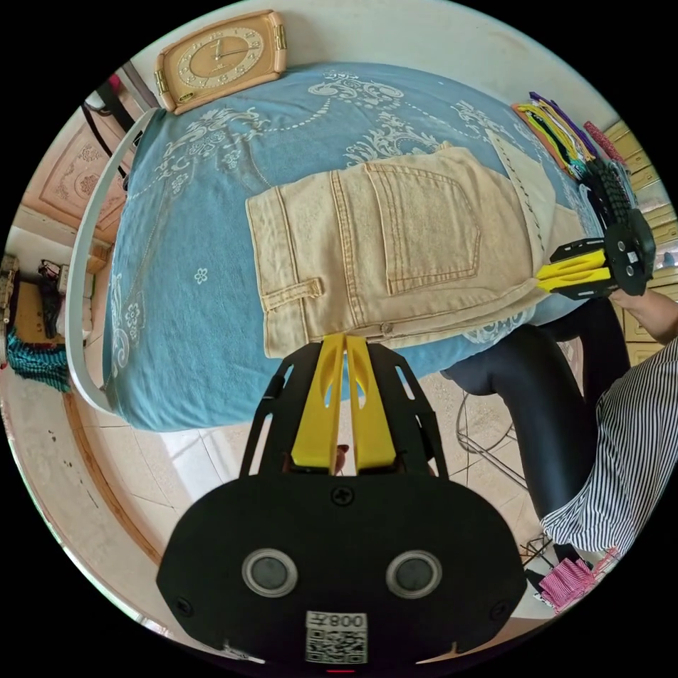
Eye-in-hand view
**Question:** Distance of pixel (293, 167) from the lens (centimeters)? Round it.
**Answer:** Roughly 25 cm.

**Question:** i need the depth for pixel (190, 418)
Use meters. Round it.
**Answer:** Depth: 0.24 m.

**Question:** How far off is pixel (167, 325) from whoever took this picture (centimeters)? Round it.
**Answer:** I'd say 23 cm.

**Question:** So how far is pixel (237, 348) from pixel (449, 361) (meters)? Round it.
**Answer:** About 0.29 m.

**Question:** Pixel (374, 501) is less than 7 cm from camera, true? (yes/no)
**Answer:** yes

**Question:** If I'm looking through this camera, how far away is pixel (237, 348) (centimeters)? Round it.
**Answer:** Roughly 24 cm from the viewpoint.

